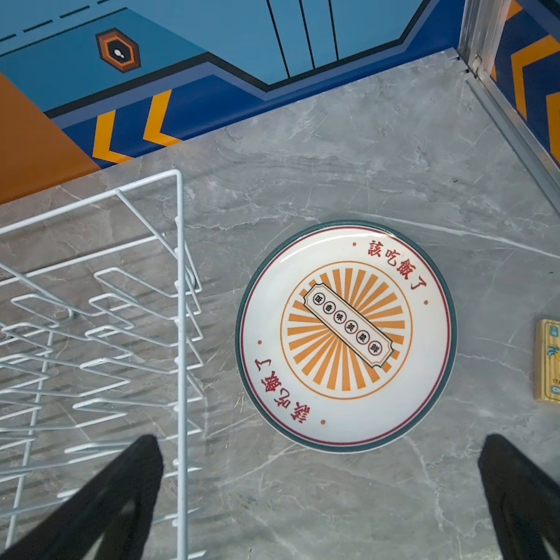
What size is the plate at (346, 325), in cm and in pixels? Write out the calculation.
Actual size ≈ 17.8 cm
Edge pixels: (346, 220), (346, 451)
Apparent size = 451 - 220 = 231 px
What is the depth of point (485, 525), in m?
0.219
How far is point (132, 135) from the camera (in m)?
0.465
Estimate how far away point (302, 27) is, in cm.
40.1
